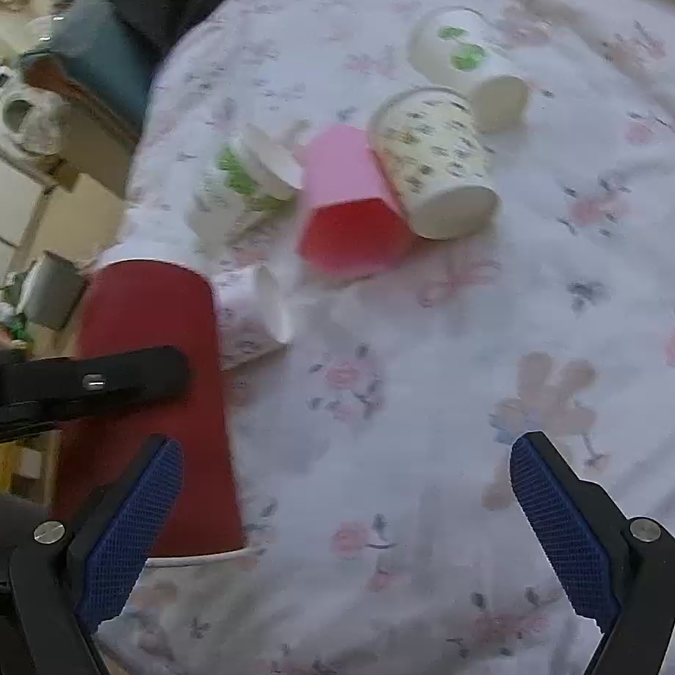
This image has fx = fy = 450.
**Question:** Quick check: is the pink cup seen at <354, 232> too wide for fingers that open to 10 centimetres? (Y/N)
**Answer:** N

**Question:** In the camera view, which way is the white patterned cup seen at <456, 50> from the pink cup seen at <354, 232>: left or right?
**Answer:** right

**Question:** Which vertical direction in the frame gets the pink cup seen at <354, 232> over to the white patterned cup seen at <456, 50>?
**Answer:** up

